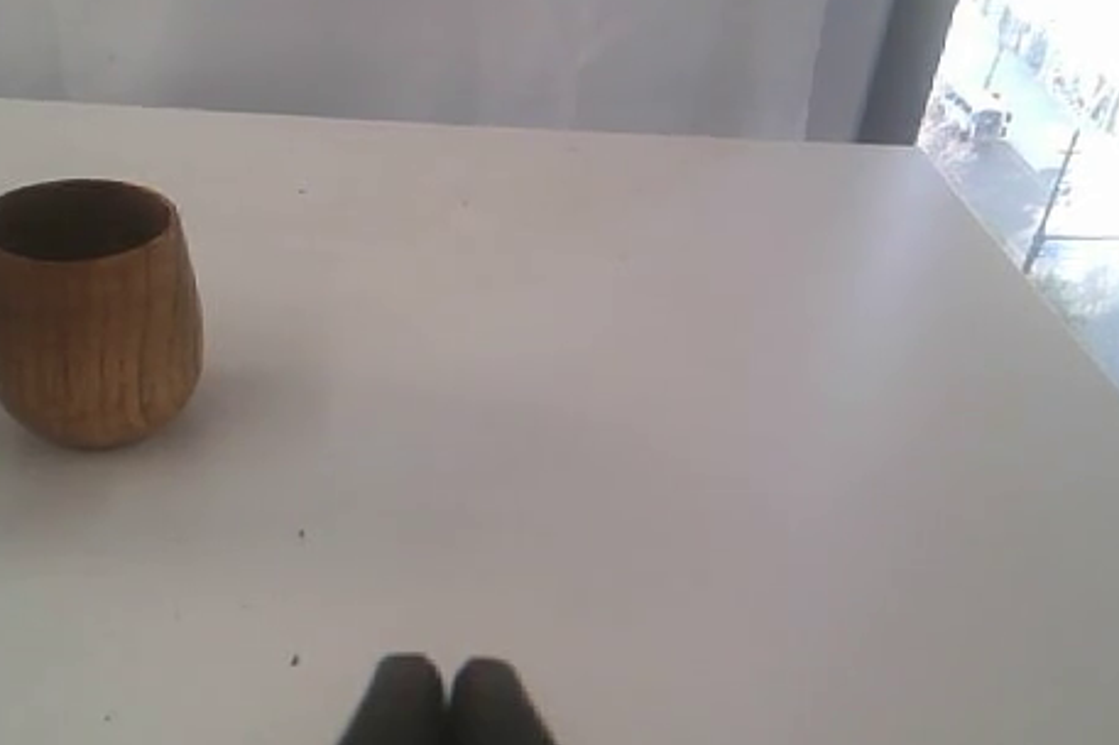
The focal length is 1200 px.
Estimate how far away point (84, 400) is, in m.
0.433
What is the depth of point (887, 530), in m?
0.439
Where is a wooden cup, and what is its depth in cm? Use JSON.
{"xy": [84, 283], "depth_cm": 41.4}
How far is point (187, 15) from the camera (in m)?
0.746
